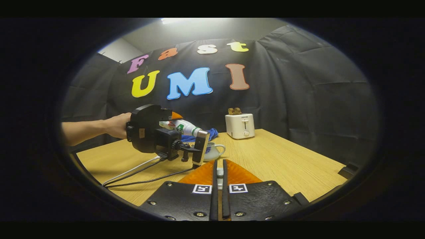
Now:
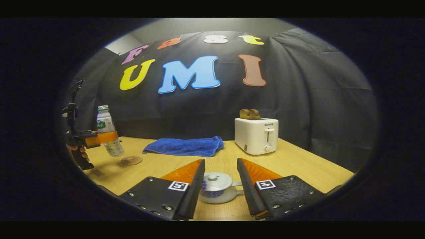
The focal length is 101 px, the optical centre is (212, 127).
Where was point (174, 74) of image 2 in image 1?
[178, 84]
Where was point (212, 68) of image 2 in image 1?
[206, 78]
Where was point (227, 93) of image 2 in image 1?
[218, 96]
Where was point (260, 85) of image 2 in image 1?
[244, 89]
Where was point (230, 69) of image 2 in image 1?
[220, 78]
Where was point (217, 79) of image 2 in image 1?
[211, 87]
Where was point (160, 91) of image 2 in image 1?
[168, 97]
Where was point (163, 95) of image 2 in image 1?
[171, 101]
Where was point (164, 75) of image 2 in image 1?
[170, 85]
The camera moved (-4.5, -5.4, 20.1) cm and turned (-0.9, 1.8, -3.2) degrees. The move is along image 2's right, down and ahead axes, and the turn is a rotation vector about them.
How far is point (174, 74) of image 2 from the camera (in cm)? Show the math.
In image 1: (178, 84)
Lens distortion: too large to triangulate
Estimated depth ≈ 49.9 cm
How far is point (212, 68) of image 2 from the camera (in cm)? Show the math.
In image 1: (206, 78)
Lens distortion: too large to triangulate
Estimated depth ≈ 49.6 cm
